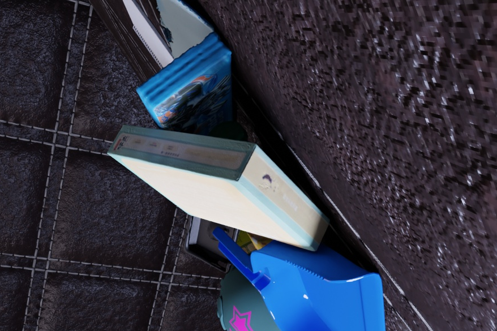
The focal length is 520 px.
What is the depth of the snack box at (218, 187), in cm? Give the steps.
Opposite edges: (109, 155), (327, 219)
Physical size ≈ 22.9 cm
Size in pixels = √((327 − 109)² + (219 − 155)²) = 227 px
Depth = focal length × physical size / size in pixels = 520 × 22.9 / 227 = 52.5 cm
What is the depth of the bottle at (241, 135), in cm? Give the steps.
Opposite edges: (223, 122), (269, 242)
Physical size ≈ 15.9 cm
Size in pixels = √((269 − 223)² + (242 − 122)²) = 129 px
Depth = focal length × physical size / size in pixels = 520 × 15.9 / 129 = 64.1 cm
